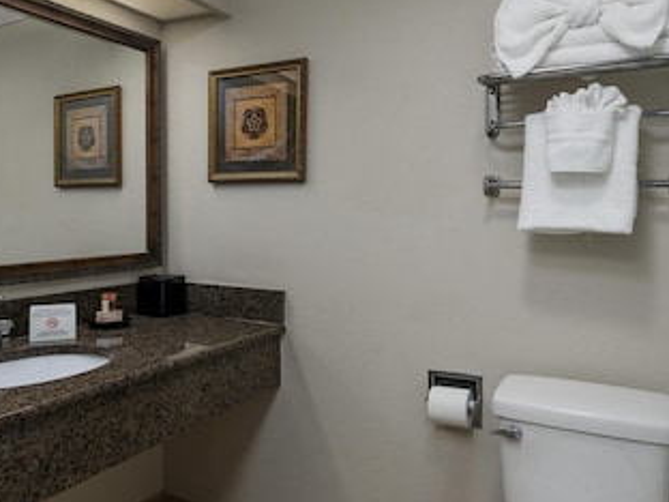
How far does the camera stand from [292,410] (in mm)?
2114

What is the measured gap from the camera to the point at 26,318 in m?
1.83

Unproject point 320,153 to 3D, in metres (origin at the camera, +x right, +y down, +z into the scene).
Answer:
(-0.05, -0.35, 1.99)

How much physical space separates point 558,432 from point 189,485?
5.09ft

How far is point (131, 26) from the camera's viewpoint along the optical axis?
218cm

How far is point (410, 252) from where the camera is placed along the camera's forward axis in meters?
1.86

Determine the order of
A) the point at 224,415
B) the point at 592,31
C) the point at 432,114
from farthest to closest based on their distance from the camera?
the point at 224,415 → the point at 432,114 → the point at 592,31

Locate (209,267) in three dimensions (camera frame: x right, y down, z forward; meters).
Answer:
(-0.50, 0.06, 2.26)

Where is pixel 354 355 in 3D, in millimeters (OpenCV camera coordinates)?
(70, 354, 1980)

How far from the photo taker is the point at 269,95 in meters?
2.06

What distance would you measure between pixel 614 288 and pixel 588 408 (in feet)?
1.17

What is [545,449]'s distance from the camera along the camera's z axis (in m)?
1.47

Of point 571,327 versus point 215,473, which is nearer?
point 571,327

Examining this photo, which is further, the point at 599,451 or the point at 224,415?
the point at 224,415

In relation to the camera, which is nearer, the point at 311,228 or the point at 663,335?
the point at 663,335

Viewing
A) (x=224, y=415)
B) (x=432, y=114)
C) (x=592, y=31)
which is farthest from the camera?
(x=224, y=415)

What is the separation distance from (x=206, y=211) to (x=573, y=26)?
4.73 ft

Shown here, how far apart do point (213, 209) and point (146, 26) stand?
0.78 m

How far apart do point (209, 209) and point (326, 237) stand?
54cm

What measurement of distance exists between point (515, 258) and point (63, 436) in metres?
1.29

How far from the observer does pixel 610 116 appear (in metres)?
1.41

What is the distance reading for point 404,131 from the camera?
1.84 metres

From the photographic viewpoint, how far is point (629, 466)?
139cm
